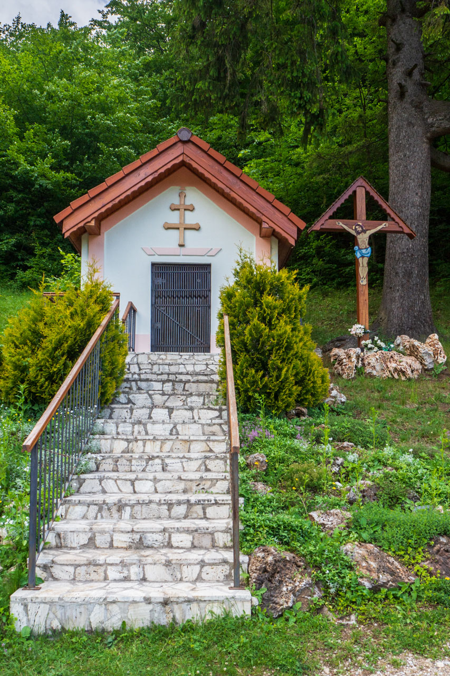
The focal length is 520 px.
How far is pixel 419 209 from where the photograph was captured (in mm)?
9961

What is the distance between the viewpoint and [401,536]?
4047mm

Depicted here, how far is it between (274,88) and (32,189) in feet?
34.0

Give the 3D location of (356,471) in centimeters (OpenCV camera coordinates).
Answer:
(127, 128, 498)

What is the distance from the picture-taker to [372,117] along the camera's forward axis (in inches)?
531

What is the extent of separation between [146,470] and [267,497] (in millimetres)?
1305

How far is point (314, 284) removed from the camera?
617 inches

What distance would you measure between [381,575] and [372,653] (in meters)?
0.62

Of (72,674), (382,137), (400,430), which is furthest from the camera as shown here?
(382,137)

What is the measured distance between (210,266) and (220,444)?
4.45 m

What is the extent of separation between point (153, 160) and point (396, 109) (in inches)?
197

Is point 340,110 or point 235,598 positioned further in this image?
point 340,110

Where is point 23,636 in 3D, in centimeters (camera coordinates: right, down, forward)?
(-131, 194, 336)

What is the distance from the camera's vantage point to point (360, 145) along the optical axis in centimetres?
1234

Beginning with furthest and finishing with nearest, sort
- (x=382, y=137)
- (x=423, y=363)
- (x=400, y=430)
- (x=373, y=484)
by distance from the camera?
(x=382, y=137) > (x=423, y=363) > (x=400, y=430) > (x=373, y=484)

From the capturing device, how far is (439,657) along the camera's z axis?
3172 mm

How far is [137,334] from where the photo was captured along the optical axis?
9.07m

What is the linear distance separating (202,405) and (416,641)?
3.63 metres

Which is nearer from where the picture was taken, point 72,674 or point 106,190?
point 72,674

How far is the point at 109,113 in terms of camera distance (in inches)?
688

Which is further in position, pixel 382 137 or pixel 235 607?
pixel 382 137

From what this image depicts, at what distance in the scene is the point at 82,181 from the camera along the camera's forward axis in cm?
1791

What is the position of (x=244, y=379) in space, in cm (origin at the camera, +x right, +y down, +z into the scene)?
(23, 50, 618)
